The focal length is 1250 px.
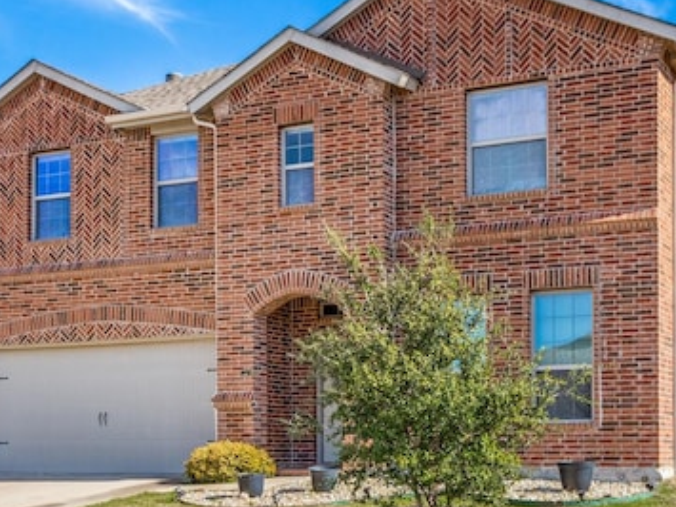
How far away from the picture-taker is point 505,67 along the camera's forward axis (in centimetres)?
1801

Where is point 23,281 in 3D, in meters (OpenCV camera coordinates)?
(-5.53, 0.48, 21.87)

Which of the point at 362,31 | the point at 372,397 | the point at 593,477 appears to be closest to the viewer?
the point at 372,397

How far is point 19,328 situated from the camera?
21.8 meters

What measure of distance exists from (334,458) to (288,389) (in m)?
1.31

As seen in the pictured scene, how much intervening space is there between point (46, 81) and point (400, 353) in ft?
40.0

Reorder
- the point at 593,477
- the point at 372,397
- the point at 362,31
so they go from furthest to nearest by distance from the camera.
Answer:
the point at 362,31, the point at 593,477, the point at 372,397

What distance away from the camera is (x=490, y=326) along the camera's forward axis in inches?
516

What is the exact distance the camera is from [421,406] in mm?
11742

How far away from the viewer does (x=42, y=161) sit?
22.2m

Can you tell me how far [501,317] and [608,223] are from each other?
6.42 ft

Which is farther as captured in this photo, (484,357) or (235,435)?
(235,435)

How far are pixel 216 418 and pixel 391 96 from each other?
19.3ft

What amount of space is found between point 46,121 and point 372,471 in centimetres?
1193

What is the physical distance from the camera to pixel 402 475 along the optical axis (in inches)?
475

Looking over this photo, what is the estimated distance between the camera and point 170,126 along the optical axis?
20847 millimetres

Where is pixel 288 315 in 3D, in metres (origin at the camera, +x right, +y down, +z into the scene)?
(-0.79, 0.99, 19.90)

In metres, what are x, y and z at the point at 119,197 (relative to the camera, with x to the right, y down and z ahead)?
(-3.73, -0.96, 21.22)

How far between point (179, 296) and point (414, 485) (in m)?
9.16

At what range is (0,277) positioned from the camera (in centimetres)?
2206

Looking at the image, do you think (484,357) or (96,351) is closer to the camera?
(484,357)

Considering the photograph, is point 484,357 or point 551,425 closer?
point 484,357

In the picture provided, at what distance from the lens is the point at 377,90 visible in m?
18.5
